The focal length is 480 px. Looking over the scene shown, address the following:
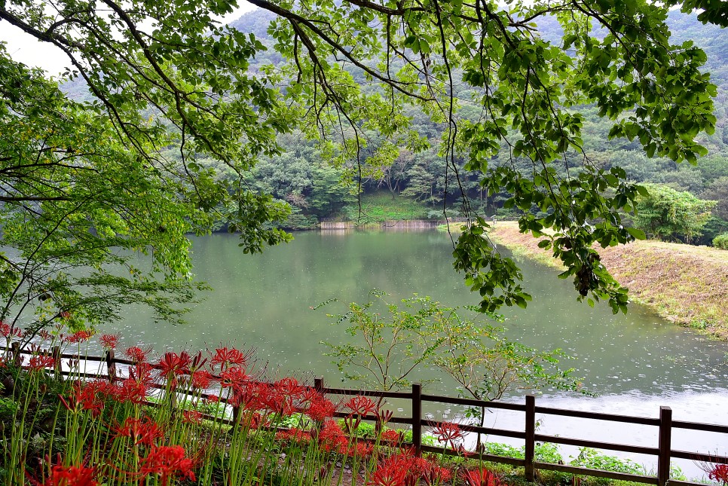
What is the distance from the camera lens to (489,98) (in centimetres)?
198

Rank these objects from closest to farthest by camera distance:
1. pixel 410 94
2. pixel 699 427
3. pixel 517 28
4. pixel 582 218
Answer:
pixel 582 218
pixel 517 28
pixel 410 94
pixel 699 427

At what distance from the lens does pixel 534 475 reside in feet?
14.5

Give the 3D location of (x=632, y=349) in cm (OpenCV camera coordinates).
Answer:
(557, 220, 988)

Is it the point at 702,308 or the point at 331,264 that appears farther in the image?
the point at 331,264

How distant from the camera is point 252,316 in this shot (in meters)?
12.7

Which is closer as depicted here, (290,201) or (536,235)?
(536,235)

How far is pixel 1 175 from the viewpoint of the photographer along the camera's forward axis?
166 inches

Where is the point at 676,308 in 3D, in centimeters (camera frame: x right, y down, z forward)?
(828, 174, 1262)

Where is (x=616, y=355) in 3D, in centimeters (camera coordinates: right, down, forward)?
(504, 225, 953)

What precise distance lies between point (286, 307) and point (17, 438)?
12295mm

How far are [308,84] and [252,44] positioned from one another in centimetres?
112

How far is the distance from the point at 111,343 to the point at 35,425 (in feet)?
3.12

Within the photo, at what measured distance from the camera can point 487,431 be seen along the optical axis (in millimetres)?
4391

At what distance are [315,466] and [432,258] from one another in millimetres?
21985

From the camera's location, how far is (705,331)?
1093 centimetres

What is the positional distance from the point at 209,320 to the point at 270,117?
31.0 ft

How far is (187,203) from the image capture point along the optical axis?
461cm

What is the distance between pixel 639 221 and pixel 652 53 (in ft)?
72.1

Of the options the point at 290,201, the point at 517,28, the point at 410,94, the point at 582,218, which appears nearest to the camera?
the point at 582,218

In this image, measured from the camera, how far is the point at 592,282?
1.73m

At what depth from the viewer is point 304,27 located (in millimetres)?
4488

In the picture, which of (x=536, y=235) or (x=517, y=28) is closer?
(x=536, y=235)
